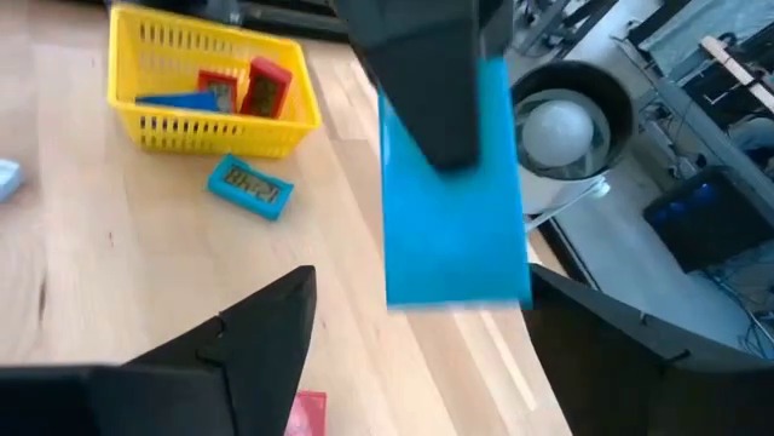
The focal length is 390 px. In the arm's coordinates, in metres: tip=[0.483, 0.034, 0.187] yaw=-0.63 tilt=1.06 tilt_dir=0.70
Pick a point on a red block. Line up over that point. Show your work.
Red block: pixel (266, 87)
Where the gripper would land: (423, 283)
Offset right in the image ≈ -0.063 m
Offset up in the image ≈ 0.252 m
Image right, in the arm's axes = (cos(yaw), sin(yaw)) = (cos(-0.63), sin(-0.63)) = (0.808, -0.589)
Image up, in the arm's axes = (-sin(yaw), cos(yaw)) = (0.589, 0.808)
Move = offset right · image right + offset up · image up = -0.063 · (0.808, -0.589) + 0.252 · (0.589, 0.808) = (0.098, 0.241) m
Goal = tip + move = (0.483, 0.034) + (0.098, 0.241) = (0.581, 0.275) m
Distance to move = √(0.098² + 0.241²) = 0.260 m
Lined up already (within 0.02 m)? 0.260 ≥ 0.02, so no
